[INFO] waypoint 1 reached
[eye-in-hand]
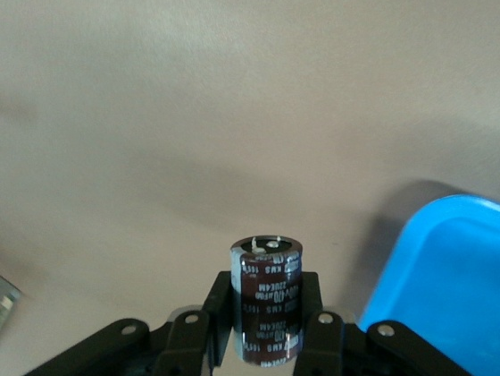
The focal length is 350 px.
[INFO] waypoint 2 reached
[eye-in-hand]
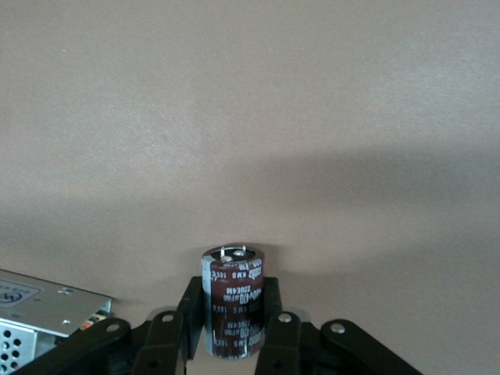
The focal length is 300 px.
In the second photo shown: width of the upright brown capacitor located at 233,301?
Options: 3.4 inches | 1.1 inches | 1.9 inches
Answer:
1.1 inches
